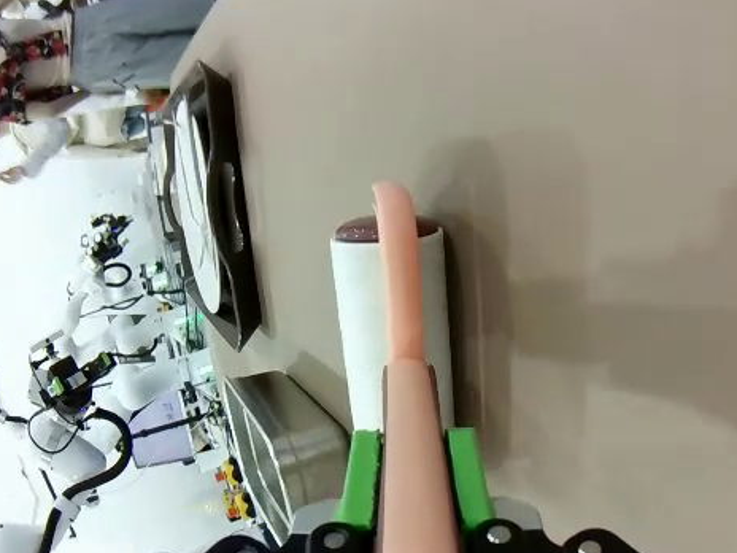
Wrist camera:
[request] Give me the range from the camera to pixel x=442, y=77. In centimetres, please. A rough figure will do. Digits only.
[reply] 22
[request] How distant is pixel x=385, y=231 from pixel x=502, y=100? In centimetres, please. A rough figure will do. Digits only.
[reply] 6
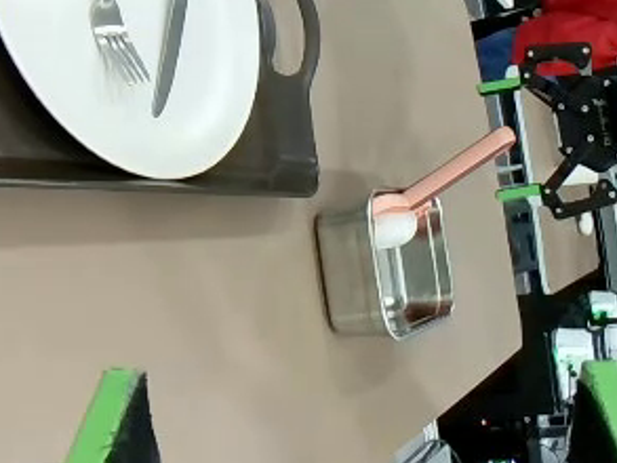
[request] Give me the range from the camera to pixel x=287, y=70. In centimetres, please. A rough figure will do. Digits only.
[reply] 63
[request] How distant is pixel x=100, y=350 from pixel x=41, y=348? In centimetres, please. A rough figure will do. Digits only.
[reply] 4
